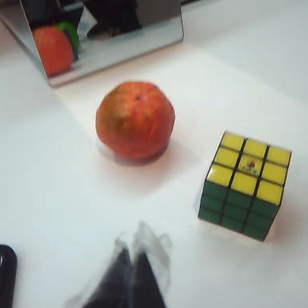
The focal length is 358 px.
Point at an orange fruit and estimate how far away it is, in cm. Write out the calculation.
Position in the image: (134, 121)
Edges: (132, 161), (138, 81)
Size in pixels = sqrt((138 - 132)^2 + (161 - 81)^2) = 80 px
True size ≈ 7.5 cm
Depth = focal length * true size / size in pixels = 358 * 7.5 / 80 = 33.6 cm
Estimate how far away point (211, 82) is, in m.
0.443
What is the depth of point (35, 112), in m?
0.394
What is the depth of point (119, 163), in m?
0.351
